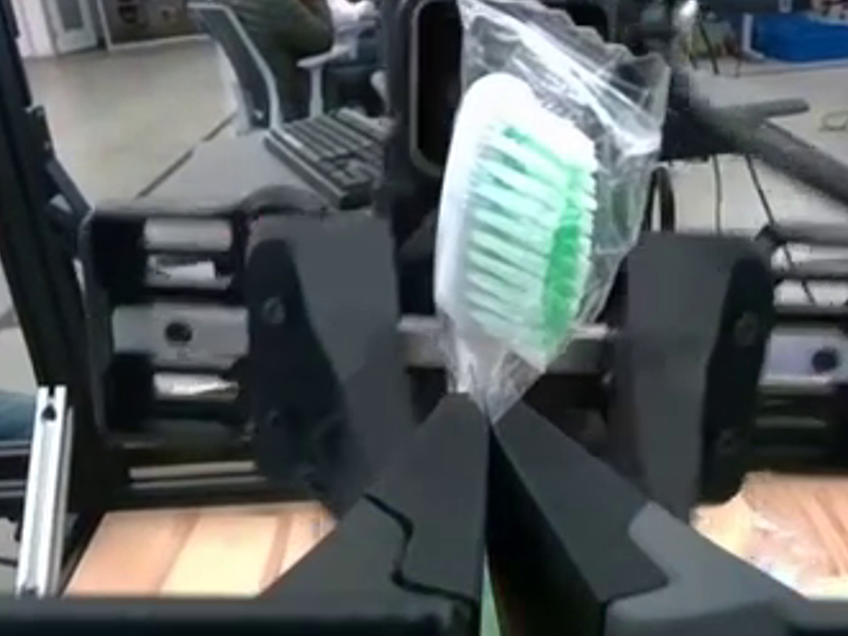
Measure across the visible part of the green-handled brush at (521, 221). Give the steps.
Actual size ≈ 2.2 cm
Opposite edges: (439, 213), (592, 229)
Size in pixels = √((592 − 439)² + (229 − 213)²) = 154 px
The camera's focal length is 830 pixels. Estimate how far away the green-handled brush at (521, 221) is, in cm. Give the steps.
Depth = focal length × actual size ÷ size in pixels = 830 × 2.2 ÷ 154 = 11.9 cm
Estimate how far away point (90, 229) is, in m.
0.18
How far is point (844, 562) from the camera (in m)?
0.49
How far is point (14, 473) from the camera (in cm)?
63.6
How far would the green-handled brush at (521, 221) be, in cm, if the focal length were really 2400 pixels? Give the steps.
Depth = focal length × actual size ÷ size in pixels = 2400 × 2.2 ÷ 154 = 34.3 cm
